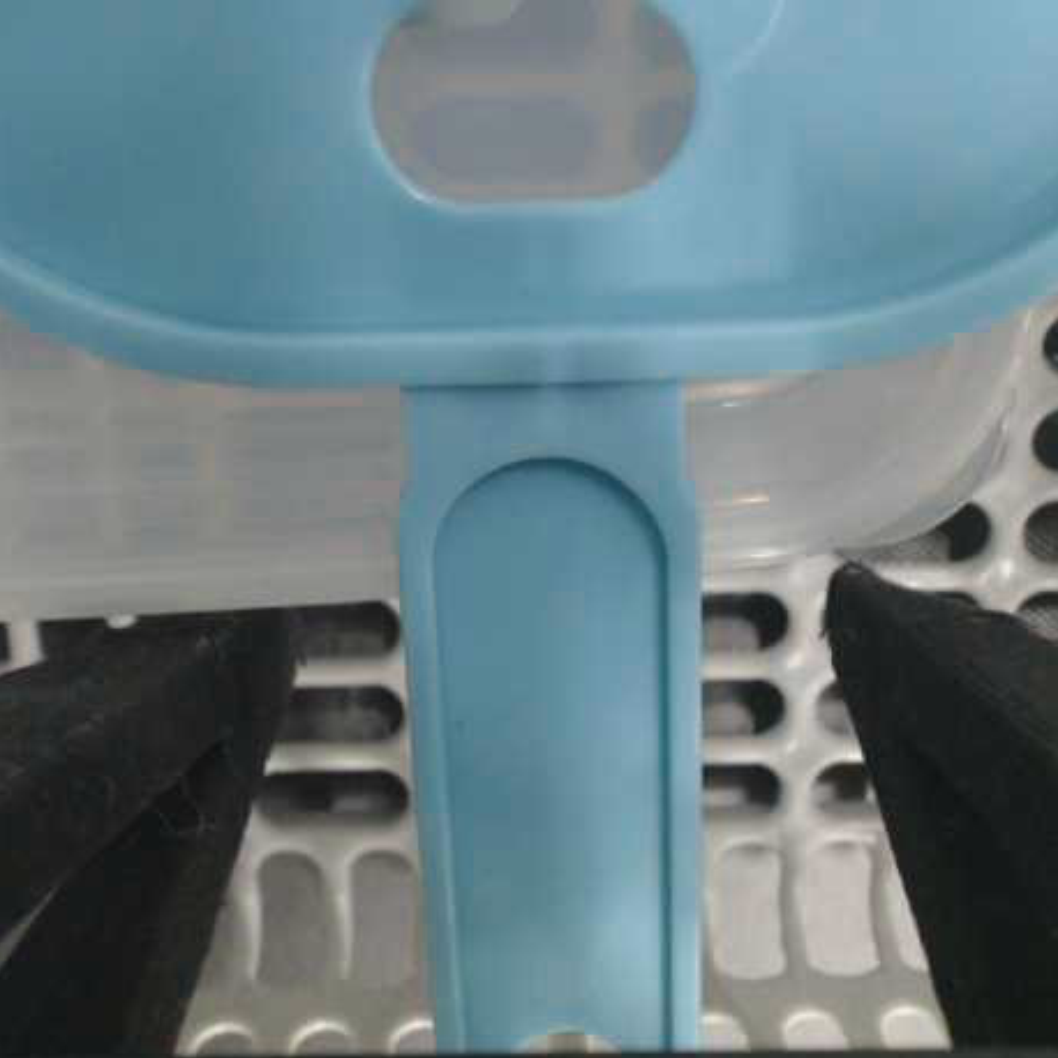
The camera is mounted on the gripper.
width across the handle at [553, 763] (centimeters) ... 2.6
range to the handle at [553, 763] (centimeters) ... 13.3
